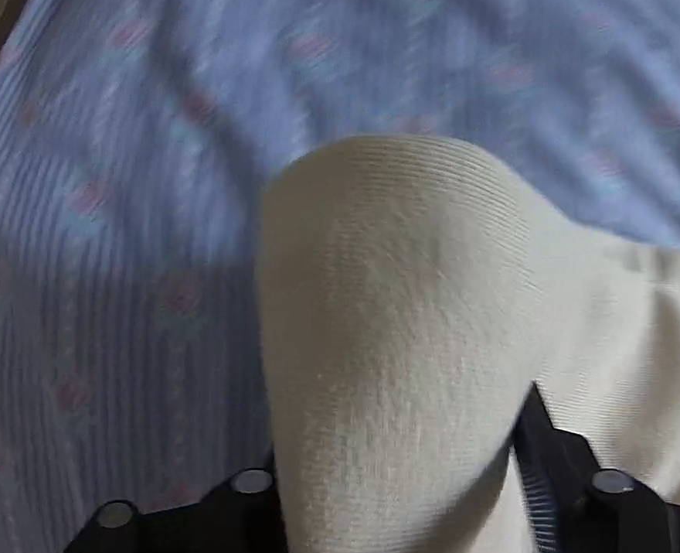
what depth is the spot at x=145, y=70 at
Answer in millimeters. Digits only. 197
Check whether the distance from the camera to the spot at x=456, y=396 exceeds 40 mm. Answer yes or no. yes
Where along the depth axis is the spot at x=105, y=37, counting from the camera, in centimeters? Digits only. 19.8
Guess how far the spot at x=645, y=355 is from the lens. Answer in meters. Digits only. 0.149
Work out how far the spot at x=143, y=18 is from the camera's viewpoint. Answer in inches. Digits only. 7.9
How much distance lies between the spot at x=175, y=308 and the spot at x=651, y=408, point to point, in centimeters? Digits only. 18.8
